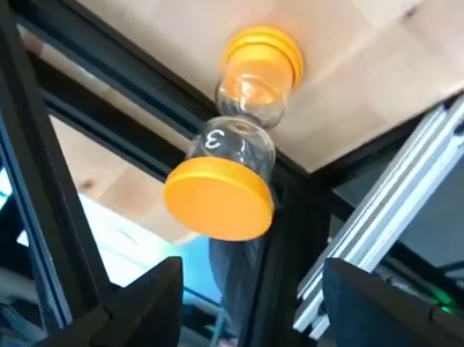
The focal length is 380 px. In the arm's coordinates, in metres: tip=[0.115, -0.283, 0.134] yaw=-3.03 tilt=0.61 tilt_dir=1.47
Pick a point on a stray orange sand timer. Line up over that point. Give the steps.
Stray orange sand timer: at (239, 138)
Where the gripper would land: (273, 56)
Error right in the image ≈ -0.010 m
Error up in the image ≈ -0.004 m
Image right, in the arm's axes = (cos(yaw), sin(yaw)) = (cos(-3.03), sin(-3.03)) = (-0.994, -0.111)
Image up, in the arm's axes = (-sin(yaw), cos(yaw)) = (0.111, -0.994)
Move = error right · image right + error up · image up = -0.010 · (-0.994, -0.111) + (-0.004) · (0.111, -0.994) = (0.009, 0.005) m
Target = tip + move = (0.115, -0.283) + (0.009, 0.005) = (0.124, -0.278) m
Distance to move = √(0.009² + 0.005²) = 0.010 m
Lined up already (within 0.02 m)? 0.010 < 0.02, so yes
